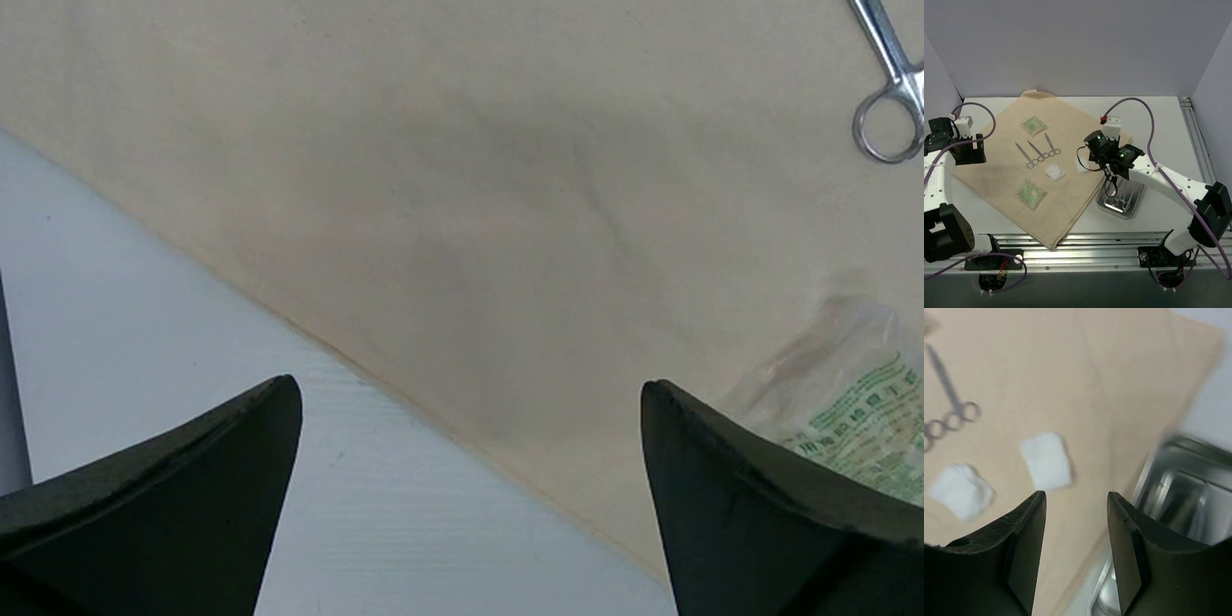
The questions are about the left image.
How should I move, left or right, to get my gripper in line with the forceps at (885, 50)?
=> right
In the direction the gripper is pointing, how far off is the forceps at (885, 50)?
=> about 17.5cm
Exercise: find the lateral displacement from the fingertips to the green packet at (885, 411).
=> right by 17.0cm
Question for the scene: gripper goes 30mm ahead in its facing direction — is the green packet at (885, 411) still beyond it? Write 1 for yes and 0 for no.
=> 1
